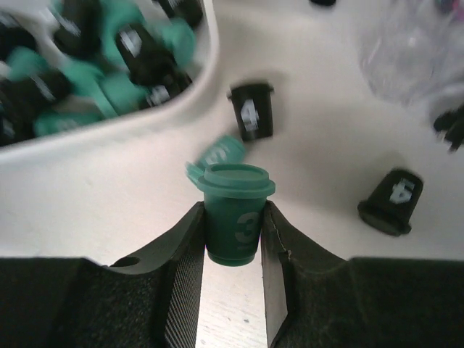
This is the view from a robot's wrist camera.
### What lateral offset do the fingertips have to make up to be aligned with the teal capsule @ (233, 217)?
right: 0.006 metres

